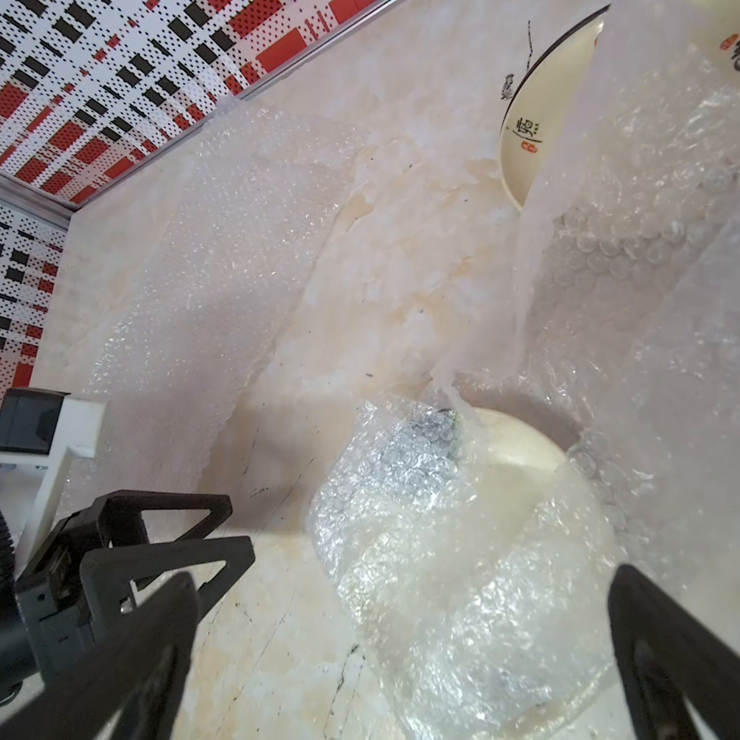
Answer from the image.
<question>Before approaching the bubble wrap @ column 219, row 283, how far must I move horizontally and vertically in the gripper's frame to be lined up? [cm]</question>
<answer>18.3 to the left; 3.4 down</answer>
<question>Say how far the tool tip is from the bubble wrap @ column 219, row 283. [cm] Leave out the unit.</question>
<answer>39.8</answer>
